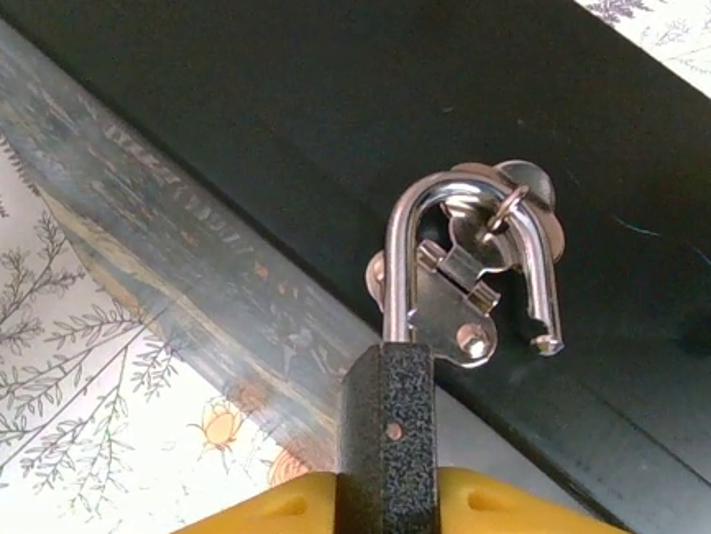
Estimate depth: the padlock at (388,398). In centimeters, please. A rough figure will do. 8 cm, roughly.
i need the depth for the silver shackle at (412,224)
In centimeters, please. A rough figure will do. Roughly 10 cm from the viewpoint.
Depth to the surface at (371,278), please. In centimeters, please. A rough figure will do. About 10 cm from the camera.
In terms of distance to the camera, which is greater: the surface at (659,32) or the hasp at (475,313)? My answer is the surface at (659,32).
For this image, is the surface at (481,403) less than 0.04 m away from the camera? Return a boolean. False
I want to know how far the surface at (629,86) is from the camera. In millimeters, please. 128 mm or so.
